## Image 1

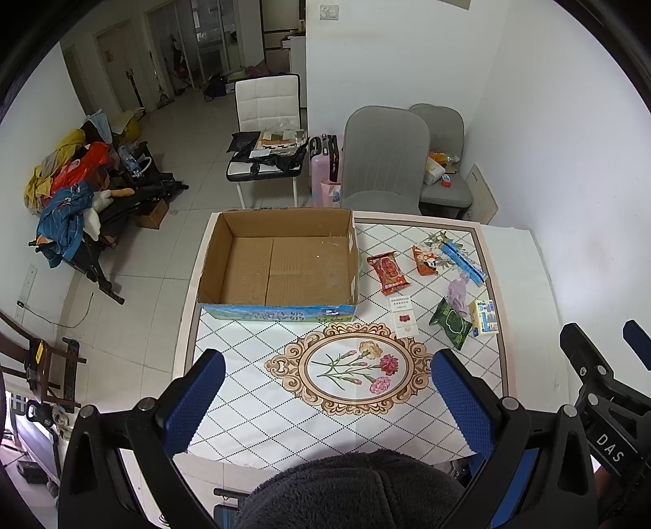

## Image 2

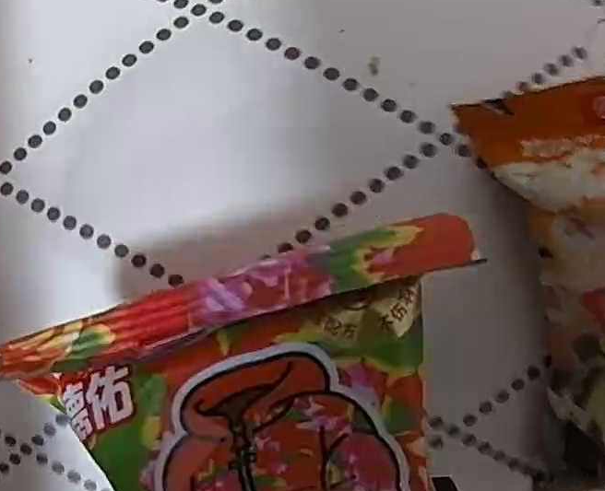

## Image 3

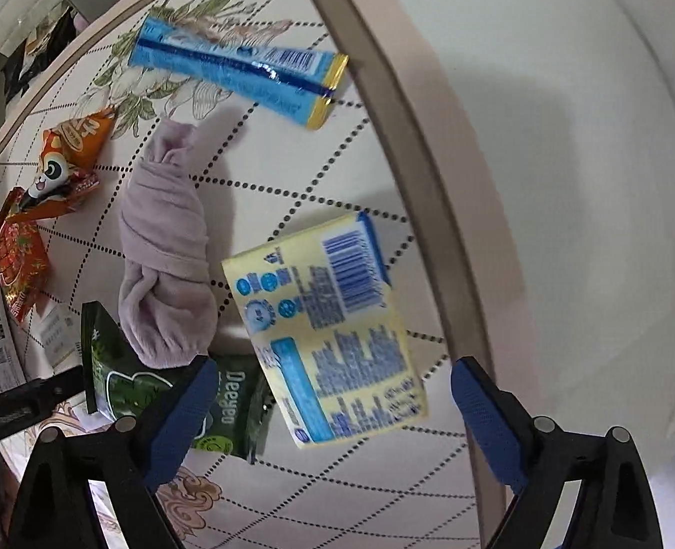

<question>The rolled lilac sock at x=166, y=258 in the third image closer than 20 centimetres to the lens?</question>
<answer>Yes</answer>
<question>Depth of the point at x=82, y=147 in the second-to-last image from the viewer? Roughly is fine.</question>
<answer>About 12 centimetres</answer>
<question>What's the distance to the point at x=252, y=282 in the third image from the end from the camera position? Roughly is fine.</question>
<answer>About 61 centimetres</answer>
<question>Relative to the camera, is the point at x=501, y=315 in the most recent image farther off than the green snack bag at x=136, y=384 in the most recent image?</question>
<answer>Yes</answer>
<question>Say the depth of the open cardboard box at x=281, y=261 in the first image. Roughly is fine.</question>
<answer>About 64 centimetres</answer>
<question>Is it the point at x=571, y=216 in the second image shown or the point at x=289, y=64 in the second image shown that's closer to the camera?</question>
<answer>The point at x=571, y=216 in the second image shown</answer>
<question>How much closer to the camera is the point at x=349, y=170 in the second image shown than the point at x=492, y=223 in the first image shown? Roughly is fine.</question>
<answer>95 centimetres</answer>
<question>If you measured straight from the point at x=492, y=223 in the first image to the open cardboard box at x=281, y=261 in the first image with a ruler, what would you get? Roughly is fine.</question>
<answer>About 108 centimetres</answer>
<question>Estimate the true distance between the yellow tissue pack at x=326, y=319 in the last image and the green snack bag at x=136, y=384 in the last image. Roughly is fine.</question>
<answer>About 10 centimetres</answer>
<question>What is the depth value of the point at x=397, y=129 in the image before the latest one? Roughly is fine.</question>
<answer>About 12 centimetres</answer>
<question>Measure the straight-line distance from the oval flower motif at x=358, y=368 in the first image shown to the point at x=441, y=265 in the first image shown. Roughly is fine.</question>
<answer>About 37 centimetres</answer>
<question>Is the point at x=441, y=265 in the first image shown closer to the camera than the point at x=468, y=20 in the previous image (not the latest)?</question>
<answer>No</answer>
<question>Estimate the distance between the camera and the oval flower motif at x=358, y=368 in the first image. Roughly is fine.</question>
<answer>About 53 centimetres</answer>
